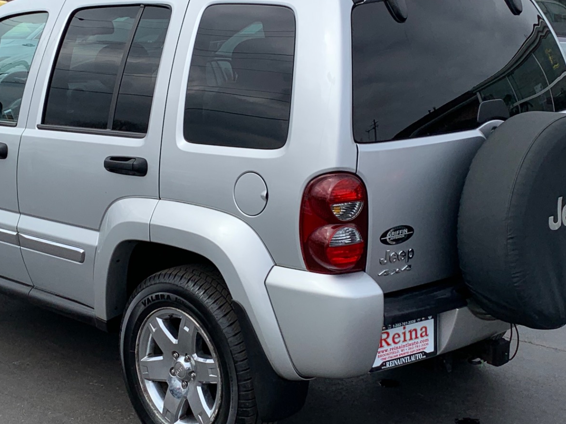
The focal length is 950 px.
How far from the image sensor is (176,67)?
151 inches

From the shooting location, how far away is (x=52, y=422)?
422 cm

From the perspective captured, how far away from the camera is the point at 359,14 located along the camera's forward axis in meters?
3.50

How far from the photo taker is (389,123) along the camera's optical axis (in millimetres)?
3494

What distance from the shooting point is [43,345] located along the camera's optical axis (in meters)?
5.18

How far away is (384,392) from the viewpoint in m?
4.68

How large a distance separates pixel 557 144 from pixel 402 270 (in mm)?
718

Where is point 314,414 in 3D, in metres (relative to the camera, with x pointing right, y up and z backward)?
(0.14, -0.93, -4.41)

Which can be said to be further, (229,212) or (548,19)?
(548,19)

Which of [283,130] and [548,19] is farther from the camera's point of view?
[548,19]

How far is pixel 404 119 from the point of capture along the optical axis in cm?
355

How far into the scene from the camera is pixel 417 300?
360 centimetres

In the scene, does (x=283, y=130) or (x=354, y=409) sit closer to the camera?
(x=283, y=130)

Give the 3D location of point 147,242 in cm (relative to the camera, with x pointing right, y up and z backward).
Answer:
(-57, -13, -396)

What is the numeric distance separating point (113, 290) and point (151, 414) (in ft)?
1.83

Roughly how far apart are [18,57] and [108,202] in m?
1.11

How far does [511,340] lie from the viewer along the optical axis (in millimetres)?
4522

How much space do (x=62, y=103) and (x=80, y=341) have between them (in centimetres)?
154

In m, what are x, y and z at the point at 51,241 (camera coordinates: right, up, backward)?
(-1.06, -0.14, -4.30)

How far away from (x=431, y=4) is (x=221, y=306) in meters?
1.43

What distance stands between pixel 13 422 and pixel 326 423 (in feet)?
4.59
